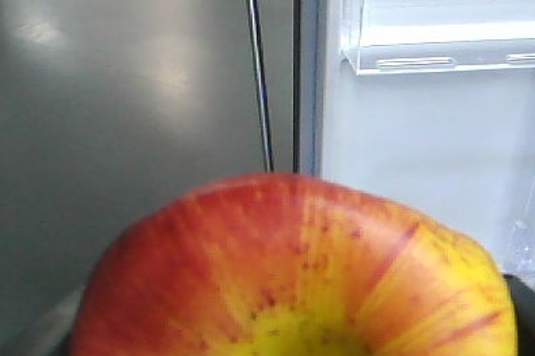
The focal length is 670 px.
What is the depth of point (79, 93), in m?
2.73
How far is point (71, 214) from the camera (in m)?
2.13
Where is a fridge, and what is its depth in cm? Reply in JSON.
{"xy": [522, 18], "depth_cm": 73.0}
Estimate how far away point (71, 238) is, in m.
2.04
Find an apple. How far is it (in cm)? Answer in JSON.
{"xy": [289, 337], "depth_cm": 8.9}
